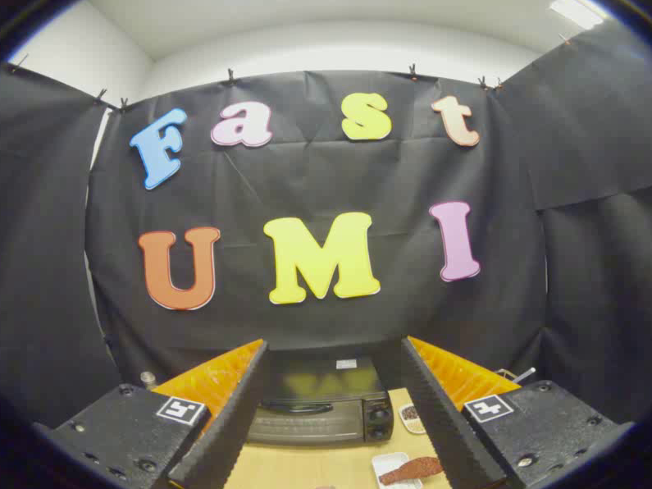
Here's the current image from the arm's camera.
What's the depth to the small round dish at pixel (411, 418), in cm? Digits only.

49.4

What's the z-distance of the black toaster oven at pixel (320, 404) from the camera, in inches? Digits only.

15.8

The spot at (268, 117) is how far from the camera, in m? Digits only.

0.854

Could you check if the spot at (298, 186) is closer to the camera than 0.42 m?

No.

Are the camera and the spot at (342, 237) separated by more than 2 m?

No.

